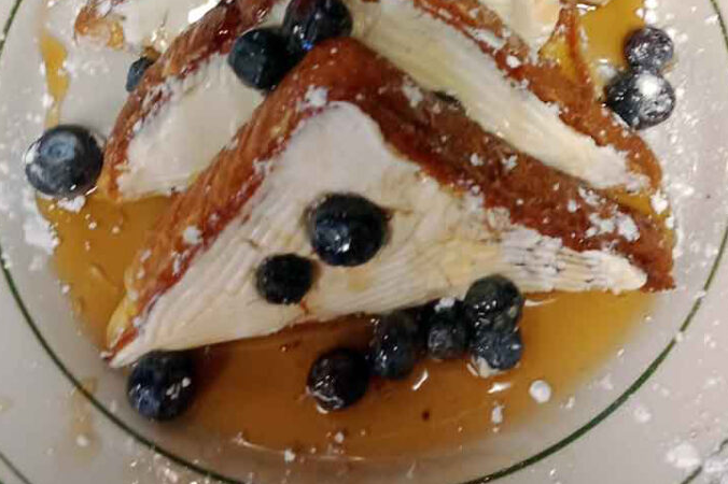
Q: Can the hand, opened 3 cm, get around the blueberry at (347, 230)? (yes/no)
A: Yes
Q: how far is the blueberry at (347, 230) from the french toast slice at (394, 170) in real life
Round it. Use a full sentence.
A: Between the french toast slice at (394, 170) and the blueberry at (347, 230), the distance is 2 cm.
